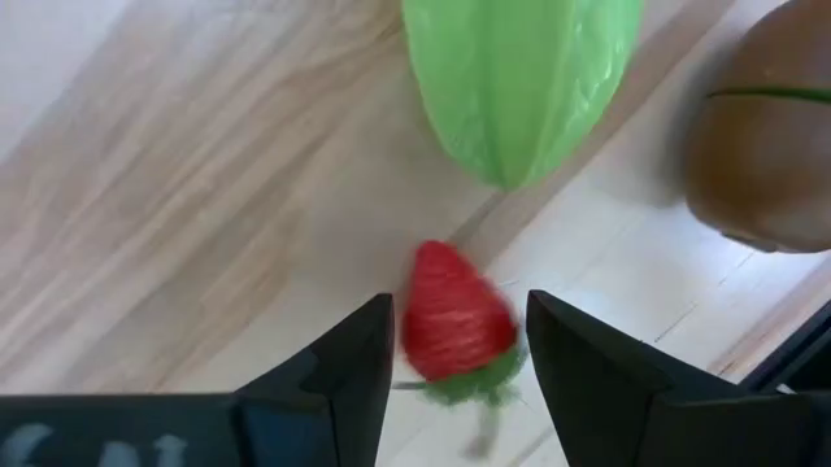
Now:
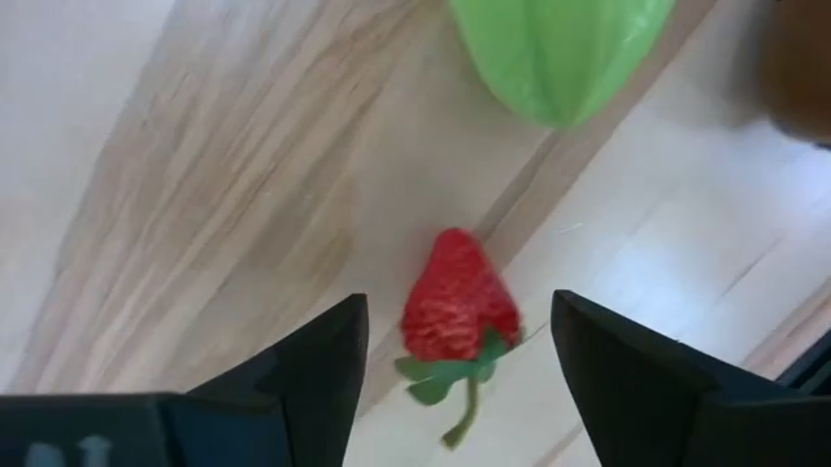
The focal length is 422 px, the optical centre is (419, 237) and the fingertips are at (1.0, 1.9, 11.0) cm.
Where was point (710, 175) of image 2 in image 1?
[638, 246]
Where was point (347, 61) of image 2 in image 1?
[305, 95]
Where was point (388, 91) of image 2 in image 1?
[342, 132]
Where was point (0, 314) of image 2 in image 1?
out of view
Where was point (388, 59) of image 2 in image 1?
[346, 100]
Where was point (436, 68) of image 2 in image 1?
[393, 115]
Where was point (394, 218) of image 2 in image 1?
[337, 252]
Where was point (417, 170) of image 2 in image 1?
[365, 209]
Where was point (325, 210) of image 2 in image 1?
[265, 236]
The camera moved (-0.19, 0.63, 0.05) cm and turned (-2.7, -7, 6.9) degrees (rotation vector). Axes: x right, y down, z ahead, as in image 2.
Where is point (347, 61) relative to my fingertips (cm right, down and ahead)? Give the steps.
Same point in image 1: (305, 95)
Lens distortion: small
With the camera's turn undone = (305, 95) rotated by (2.7, 7, -6.9) degrees = (340, 88)
Shift in y = 88 - 61 = 27 px
Pixels from centre = 88 - 237 = -149 px
Depth = (focal length * move down - pixels from centre * move ahead) / shift = (422 * 0.63 - (-149) * 0.05) / 27 = (265.86 - (-7.45)) / 27 = 273.31 / 27 = 10.1 cm
Right of the camera = (x - centre x) * depth / focal length = (347 - 419) * 10.1 / 422 = -1.7 cm
Down from the camera = (y - centre y) * depth / focal length = (61 - 237) * 10.1 / 422 = -4.2 cm
Offset = (right, down, depth) - fingertips = (-1.7, -4.2, 10.1) - (1.0, 1.9, 11.0) = (-2.7, -6.1, -0.9) cm
Between the fingers? no
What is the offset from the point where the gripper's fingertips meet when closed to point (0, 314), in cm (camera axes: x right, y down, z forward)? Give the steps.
Same point in image 1: out of view, so can't triangulate
Depth by eye: about 10.8 cm
Right of the camera = (x - centre x) * depth / focal length = (0 - 419) * 10.8 / 422 = -10.7 cm
Down from the camera = (y - centre y) * depth / focal length = (314 - 237) * 10.8 / 422 = 2.0 cm
Offset = (right, down, depth) - fingertips = (-10.7, 2.0, 10.8) - (1.0, 1.9, 11.0) = (-11.7, 0.1, -0.2) cm
Between the fingers? no
